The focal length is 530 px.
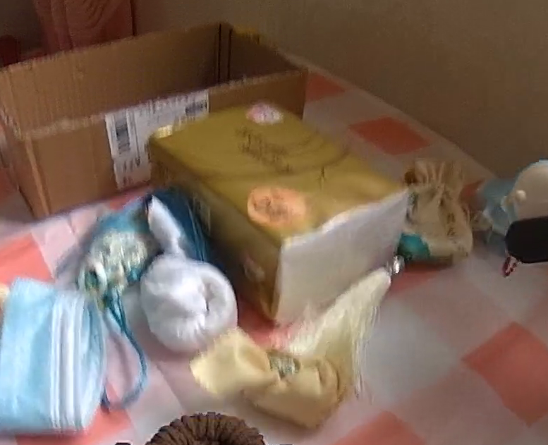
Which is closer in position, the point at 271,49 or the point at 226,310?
the point at 226,310

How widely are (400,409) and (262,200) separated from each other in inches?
4.99

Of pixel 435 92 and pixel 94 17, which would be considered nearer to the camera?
pixel 435 92

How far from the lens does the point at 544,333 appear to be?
11.56 inches

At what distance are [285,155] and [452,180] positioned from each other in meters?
0.13

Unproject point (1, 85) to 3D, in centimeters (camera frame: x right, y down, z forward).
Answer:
(-22.0, -12.5, 38.8)

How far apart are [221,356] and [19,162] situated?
208 millimetres

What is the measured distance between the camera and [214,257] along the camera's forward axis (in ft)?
0.95

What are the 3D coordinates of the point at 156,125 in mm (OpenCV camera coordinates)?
(-78, -68, 350)

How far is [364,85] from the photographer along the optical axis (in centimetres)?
55.3

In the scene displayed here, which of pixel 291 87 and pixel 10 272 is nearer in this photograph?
pixel 10 272

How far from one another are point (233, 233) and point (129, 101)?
0.25 meters

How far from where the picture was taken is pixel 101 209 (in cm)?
35.4

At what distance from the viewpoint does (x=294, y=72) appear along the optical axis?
1.318 feet

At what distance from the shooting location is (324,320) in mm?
283

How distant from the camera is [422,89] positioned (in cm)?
49.0

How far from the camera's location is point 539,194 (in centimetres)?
20.9

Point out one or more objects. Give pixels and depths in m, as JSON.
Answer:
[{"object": "open cardboard box", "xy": [99, 119], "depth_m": 0.320}, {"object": "folded blue face mask", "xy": [43, 373], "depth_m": 0.215}, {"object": "desk", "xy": [530, 366], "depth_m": 0.273}, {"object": "gold tissue pack", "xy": [283, 197], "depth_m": 0.275}, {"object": "yellow cloth bow", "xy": [276, 380], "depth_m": 0.228}, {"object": "teal corded pouch", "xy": [128, 246], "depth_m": 0.292}]
